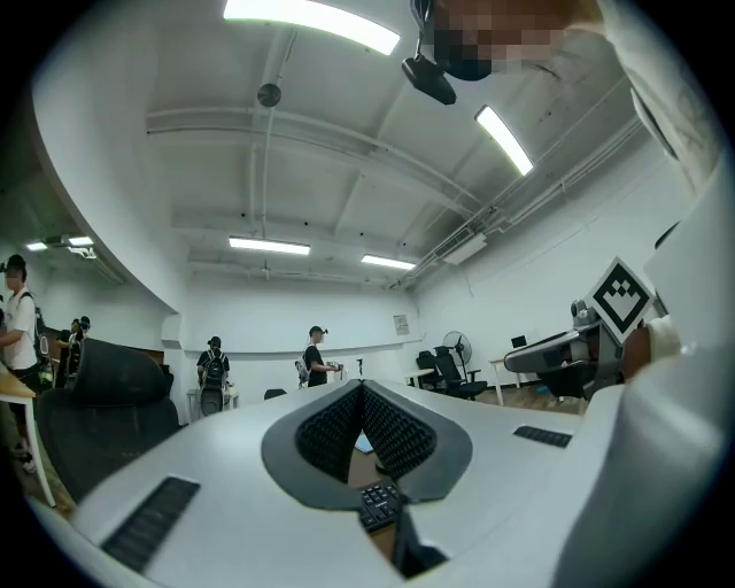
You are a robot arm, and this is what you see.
What's the camera depth reading for the point at 288,368? Use centimeters. No need to be exact.
321 centimetres
Not the pixel distance, the real one: how far is the point at 451,340 from the point at 440,334? Use centimeters. No need to be exact.
62 centimetres
Depth comparison between the point at 433,244 and the point at 262,245: which is farther?
the point at 433,244
dist the point at 288,368 to the point at 473,271? Use centimeters. No need to be exact.
463 centimetres
ok so the point at 440,334 and the point at 409,302, which one is further away from the camera in this shot
the point at 409,302
